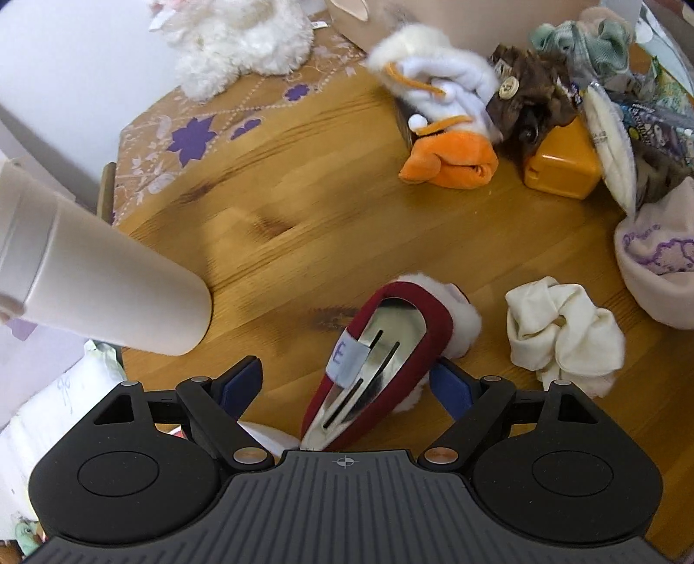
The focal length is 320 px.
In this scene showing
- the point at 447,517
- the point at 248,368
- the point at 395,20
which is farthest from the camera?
the point at 395,20

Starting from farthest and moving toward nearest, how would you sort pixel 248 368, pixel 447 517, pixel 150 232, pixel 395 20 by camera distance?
pixel 150 232 → pixel 395 20 → pixel 248 368 → pixel 447 517

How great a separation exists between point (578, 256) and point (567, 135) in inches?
3.24

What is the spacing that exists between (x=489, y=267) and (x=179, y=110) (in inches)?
13.87

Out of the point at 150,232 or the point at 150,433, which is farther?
the point at 150,232

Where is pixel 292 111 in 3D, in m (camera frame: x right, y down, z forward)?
(-0.050, -0.155, 0.252)

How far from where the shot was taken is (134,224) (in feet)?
0.781

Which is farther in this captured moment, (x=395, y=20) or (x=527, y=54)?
(x=395, y=20)

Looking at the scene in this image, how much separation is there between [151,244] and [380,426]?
0.721ft

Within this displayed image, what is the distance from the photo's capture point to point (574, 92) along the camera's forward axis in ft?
0.457

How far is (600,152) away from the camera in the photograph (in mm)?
148

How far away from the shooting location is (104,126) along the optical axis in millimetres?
324

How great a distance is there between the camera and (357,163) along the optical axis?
22.2 centimetres

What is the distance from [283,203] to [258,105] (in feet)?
0.426

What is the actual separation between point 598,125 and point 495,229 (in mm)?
108

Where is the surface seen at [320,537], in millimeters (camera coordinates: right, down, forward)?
(-4, 39, 39)

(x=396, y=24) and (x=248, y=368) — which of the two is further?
(x=396, y=24)

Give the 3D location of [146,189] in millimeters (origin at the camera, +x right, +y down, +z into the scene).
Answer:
(-191, -93, 251)

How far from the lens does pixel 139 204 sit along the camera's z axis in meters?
0.246

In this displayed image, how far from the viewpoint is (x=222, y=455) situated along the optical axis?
0.195ft

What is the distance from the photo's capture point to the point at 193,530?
37mm

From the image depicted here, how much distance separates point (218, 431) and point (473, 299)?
0.155 meters

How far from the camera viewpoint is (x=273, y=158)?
0.236 m
